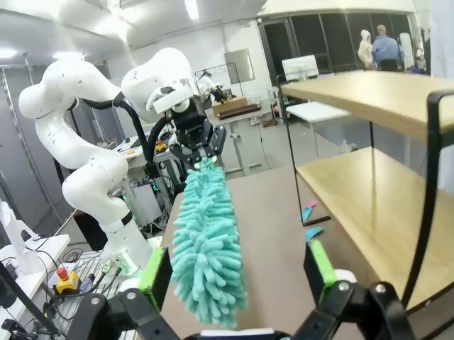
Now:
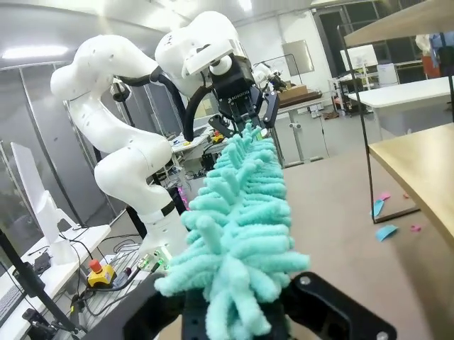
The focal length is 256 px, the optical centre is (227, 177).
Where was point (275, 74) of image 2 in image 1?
[217, 86]
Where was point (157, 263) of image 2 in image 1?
[120, 268]
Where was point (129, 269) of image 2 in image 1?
[92, 275]
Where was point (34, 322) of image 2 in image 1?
[14, 331]
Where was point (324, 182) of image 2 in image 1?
[262, 193]
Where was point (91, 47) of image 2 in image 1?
[60, 70]
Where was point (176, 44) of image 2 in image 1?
[141, 80]
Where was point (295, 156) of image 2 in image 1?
[235, 163]
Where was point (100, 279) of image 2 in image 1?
[68, 285]
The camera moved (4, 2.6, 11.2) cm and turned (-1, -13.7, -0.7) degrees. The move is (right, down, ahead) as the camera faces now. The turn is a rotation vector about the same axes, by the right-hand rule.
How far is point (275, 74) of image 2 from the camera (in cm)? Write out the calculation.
In image 1: (217, 86)
Lens distortion: too large to triangulate
Estimated depth ≈ 204.1 cm
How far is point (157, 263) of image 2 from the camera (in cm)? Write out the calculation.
In image 1: (120, 268)
Lens distortion: too large to triangulate
Estimated depth ≈ 72.6 cm
